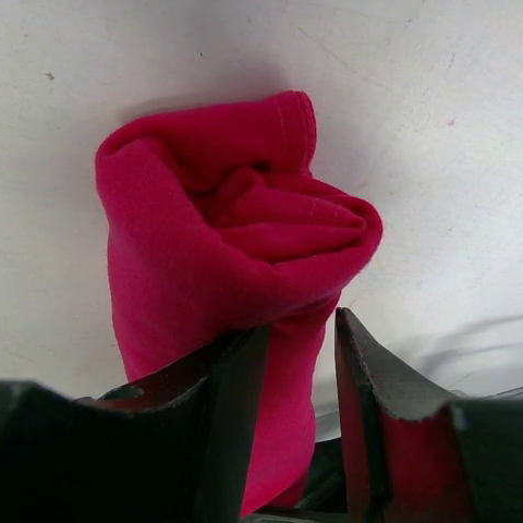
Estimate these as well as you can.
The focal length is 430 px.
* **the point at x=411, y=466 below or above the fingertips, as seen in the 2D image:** below
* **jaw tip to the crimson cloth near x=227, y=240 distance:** 5 cm
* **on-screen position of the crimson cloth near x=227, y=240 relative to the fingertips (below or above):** above
